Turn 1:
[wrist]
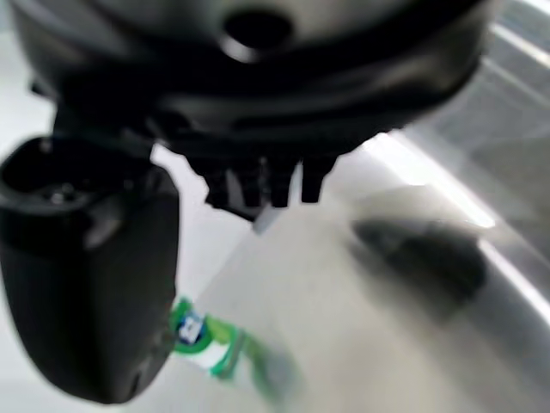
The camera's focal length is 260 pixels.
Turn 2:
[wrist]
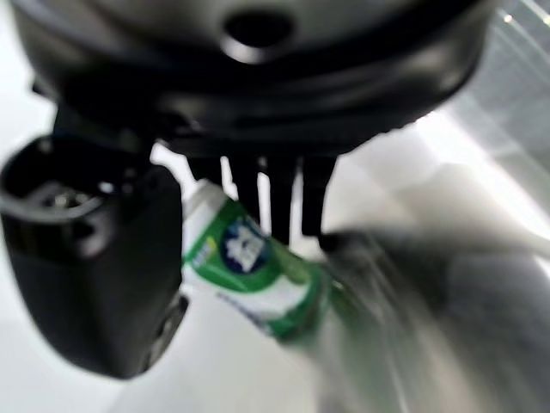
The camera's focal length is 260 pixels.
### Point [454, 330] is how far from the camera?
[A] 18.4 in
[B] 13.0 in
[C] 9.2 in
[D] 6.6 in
D

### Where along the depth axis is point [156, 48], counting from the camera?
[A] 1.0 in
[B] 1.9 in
B

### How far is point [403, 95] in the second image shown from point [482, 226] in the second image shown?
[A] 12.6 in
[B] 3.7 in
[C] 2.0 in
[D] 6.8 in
D

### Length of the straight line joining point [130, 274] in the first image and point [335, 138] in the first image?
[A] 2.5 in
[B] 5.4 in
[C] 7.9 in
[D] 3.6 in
A

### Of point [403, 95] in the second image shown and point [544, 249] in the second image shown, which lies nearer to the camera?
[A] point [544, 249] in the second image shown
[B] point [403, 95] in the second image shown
B

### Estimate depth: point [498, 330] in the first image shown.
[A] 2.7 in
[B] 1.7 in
A

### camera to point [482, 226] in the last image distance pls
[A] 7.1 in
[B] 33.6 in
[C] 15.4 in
A

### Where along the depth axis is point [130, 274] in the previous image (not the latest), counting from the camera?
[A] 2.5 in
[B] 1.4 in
A

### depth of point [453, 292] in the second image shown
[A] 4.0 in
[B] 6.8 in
B

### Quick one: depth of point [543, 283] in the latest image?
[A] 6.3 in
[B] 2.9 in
A

